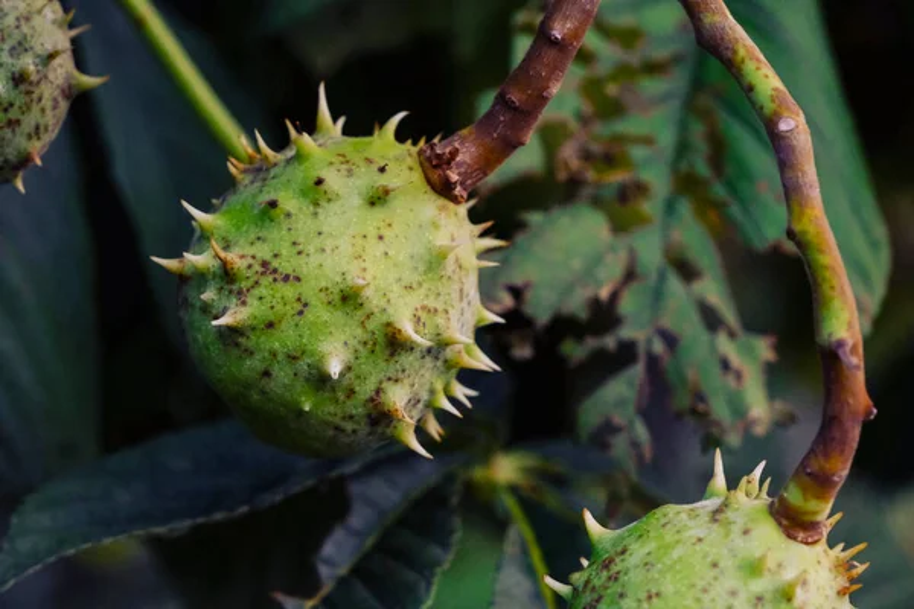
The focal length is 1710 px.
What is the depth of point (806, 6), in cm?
36.3
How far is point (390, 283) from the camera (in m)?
0.269
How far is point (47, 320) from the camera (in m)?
0.364
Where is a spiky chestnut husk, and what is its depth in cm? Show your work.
Position in the image: (334, 294)
Edges: (322, 87), (358, 449)
Apparent size = √((358 − 322)² + (449 − 87)²) = 364 px
Actual size ≈ 5.8 cm
Depth = focal length × actual size / apparent size = 1710 × 5.8 / 364 = 27.2 cm
